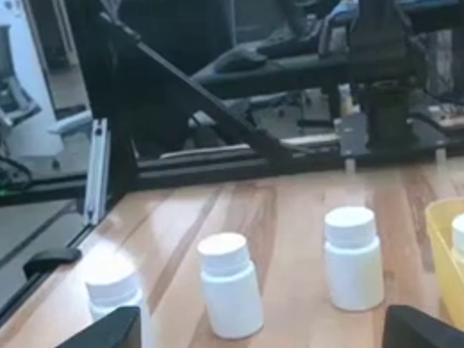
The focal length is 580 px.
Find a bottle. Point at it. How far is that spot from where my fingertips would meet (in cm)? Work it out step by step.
Where the fingertips would meet: pixel (266, 327), depth ≈ 10.9 cm
Bottle: pixel (356, 279), depth ≈ 42.1 cm
Forward = object depth − fingertip depth = 42.1 − 10.9 = 31.2 cm
Right of the fingertips ≈ 9.5 cm
Down from the fingertips ≈ 1.8 cm
Straight-line distance = √(forward² + right² + down²) = √(31.2² + 9.5² + 1.8²) = 32.7 cm
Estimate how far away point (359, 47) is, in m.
0.671
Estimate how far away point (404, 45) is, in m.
0.659
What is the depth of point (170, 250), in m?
0.604
